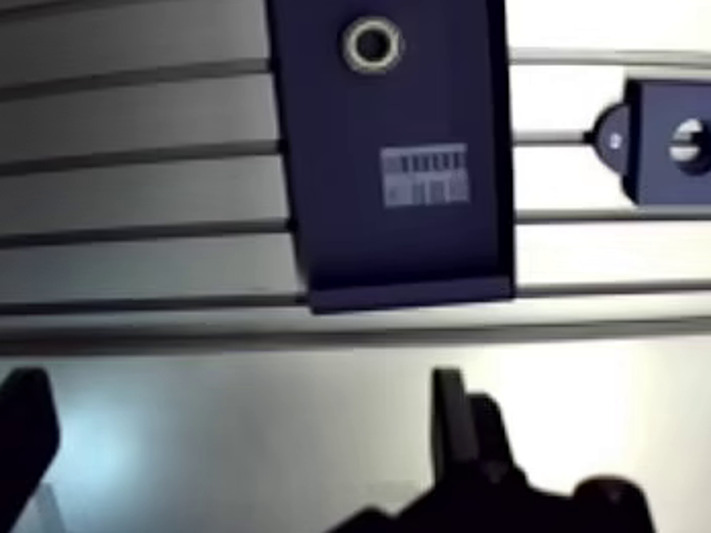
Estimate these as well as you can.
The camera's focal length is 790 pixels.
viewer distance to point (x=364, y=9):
43.1 centimeters.
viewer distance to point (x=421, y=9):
43.0 centimeters.
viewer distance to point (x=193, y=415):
52.3 centimeters.
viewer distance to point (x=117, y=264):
49.9 centimeters.
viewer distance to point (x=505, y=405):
51.1 centimeters.
